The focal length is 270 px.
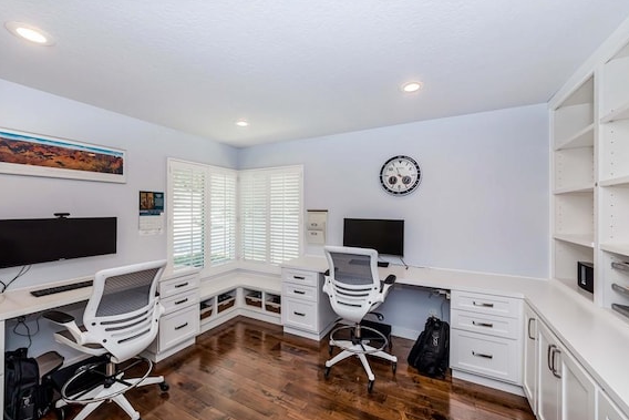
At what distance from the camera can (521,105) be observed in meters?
2.64

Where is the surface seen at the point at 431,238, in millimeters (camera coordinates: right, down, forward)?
(1310, 329, 3039)

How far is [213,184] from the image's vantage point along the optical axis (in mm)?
3825

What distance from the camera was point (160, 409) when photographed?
1.96 meters

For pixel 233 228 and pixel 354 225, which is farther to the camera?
pixel 233 228

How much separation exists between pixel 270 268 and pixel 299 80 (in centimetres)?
277

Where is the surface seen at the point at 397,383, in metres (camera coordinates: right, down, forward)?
(0.71, 1.51, 2.32)

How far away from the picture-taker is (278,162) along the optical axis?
399cm

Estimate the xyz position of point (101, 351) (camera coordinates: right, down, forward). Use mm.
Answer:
(-1454, 967, 1769)

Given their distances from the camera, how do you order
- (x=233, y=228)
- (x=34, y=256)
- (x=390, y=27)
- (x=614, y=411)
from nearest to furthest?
(x=614, y=411)
(x=390, y=27)
(x=34, y=256)
(x=233, y=228)

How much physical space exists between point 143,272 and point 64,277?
111 centimetres

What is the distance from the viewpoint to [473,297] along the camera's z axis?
91.2 inches

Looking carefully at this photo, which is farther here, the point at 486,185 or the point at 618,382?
the point at 486,185

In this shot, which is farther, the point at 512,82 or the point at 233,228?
the point at 233,228

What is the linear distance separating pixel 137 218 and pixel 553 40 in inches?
149

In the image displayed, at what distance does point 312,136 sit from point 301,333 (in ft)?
8.31

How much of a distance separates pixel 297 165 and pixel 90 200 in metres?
2.39

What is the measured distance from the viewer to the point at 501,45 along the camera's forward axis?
1.67 metres

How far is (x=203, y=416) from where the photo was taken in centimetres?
191

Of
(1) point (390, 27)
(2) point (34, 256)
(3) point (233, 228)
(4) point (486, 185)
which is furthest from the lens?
(3) point (233, 228)

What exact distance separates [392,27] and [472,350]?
2.54m

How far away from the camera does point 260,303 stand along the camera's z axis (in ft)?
11.9

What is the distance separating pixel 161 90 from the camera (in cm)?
221
